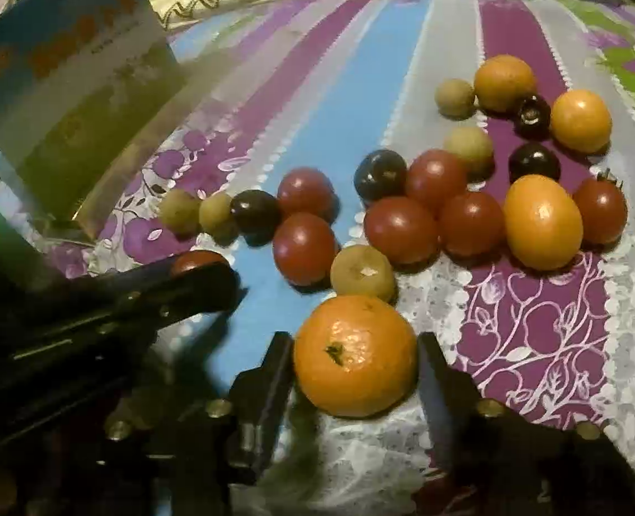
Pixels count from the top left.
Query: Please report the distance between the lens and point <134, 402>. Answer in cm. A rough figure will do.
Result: 14
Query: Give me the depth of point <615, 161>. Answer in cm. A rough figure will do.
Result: 13
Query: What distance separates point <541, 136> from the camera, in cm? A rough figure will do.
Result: 15
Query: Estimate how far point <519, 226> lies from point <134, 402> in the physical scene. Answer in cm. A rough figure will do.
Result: 19
